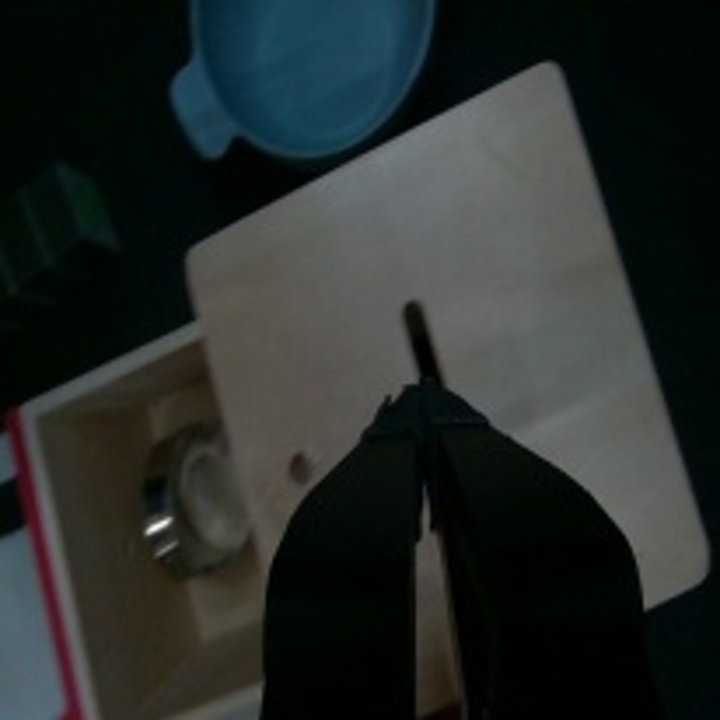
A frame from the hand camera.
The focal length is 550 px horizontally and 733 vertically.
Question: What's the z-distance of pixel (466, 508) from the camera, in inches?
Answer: 3.4 in

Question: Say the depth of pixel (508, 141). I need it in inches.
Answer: 7.6 in

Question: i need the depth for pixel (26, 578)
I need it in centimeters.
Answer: 30.9 cm

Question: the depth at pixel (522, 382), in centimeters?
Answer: 18.8 cm

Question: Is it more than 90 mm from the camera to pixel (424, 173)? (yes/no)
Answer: Yes

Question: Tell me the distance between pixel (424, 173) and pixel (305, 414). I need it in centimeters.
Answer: 7.8 cm

